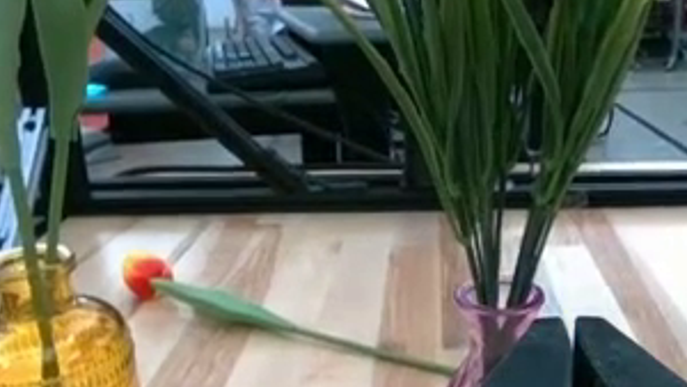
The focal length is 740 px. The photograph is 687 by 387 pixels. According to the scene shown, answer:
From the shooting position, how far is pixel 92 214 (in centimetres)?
82.4

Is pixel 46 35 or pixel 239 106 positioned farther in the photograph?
pixel 239 106

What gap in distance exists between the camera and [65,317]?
330 mm

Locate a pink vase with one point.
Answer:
(491, 353)

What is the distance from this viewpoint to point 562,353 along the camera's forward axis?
85 millimetres

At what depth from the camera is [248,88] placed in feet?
3.594

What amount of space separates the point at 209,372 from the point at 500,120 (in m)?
0.303

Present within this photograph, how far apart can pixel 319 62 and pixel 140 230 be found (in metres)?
0.415

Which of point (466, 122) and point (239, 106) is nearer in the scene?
point (466, 122)

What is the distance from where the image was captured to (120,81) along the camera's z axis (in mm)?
1077

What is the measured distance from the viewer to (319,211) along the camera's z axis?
0.787 m

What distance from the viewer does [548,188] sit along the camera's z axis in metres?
0.270

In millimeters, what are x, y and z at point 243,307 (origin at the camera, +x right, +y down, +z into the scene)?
(-68, 83, 555)

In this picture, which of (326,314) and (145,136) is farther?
(145,136)

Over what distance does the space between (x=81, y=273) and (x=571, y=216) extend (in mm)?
454

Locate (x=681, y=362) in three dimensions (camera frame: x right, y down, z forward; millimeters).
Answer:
(217, 110, 445)

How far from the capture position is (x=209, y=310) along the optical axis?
1.849 ft

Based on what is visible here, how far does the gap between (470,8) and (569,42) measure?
0.036 meters
